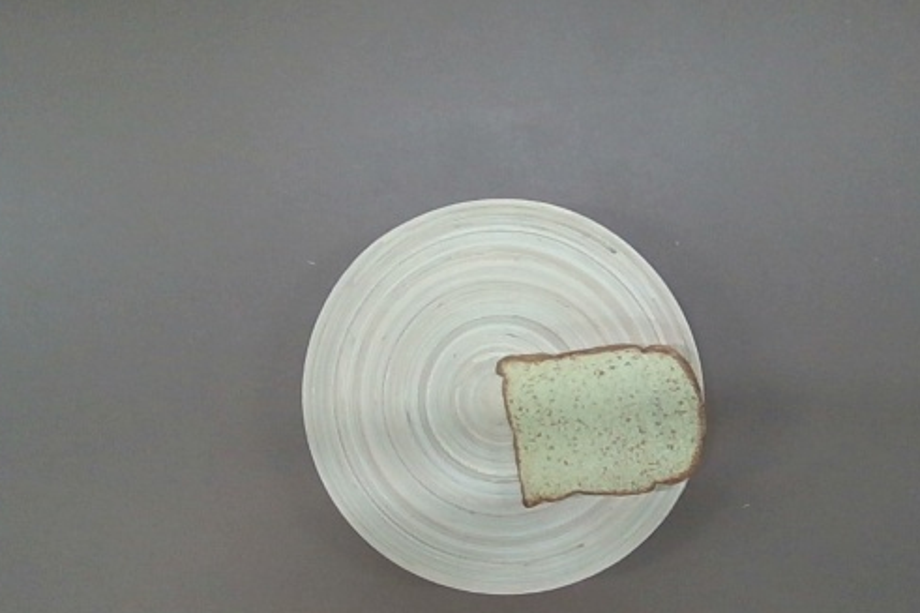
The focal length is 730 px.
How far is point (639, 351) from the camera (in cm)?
51.5
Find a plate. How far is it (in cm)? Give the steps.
Pixel: (478, 282)
Endpoints: (469, 588), (530, 201)
Apparent size = sqrt((530 - 469)^2 + (588 - 201)^2) = 392 px
Actual size: about 30.0 cm
Distance from the camera = focal length * actual size / apparent size = 730 * 30.0 / 392 = 55.9 cm
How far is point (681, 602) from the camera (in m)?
0.590
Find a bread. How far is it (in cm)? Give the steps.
Pixel: (608, 420)
Endpoints: (512, 432), (704, 408)
Apparent size = sqrt((704 - 512)^2 + (432 - 408)^2) = 193 px
Actual size: about 14.0 cm
Distance from the camera = focal length * actual size / apparent size = 730 * 14.0 / 193 = 53.0 cm
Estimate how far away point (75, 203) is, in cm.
57.6
